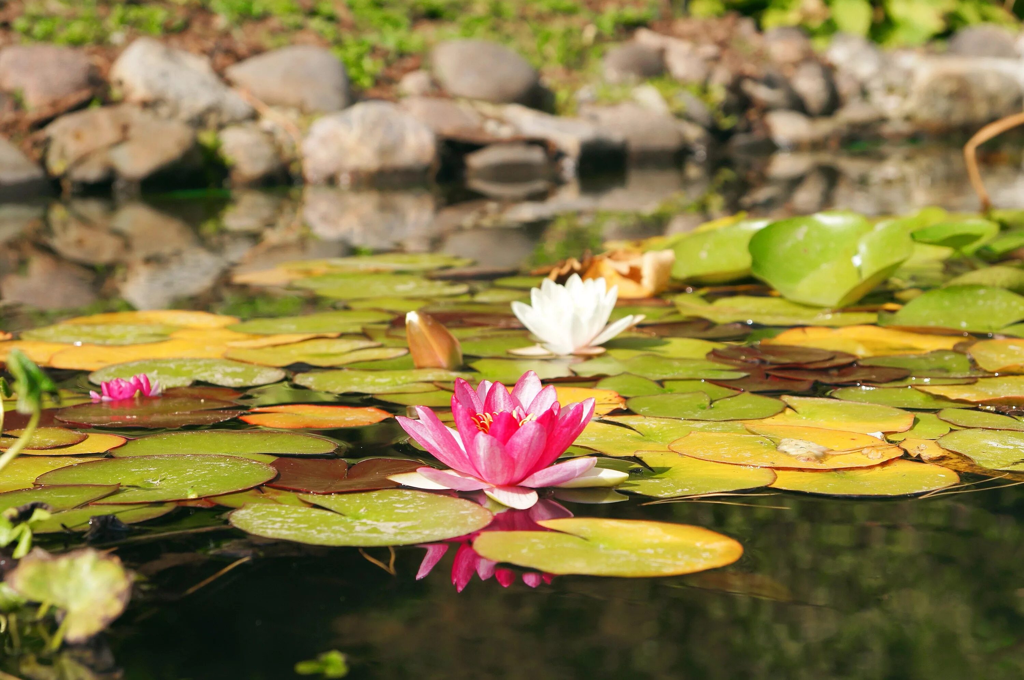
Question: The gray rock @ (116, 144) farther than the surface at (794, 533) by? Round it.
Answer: 237 centimetres more distance.

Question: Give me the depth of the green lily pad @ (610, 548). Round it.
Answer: Somewhere near 88 centimetres.

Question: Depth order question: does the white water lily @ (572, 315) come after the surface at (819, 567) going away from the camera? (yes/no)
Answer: yes

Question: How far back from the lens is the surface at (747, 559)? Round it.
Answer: Its depth is about 88 centimetres.

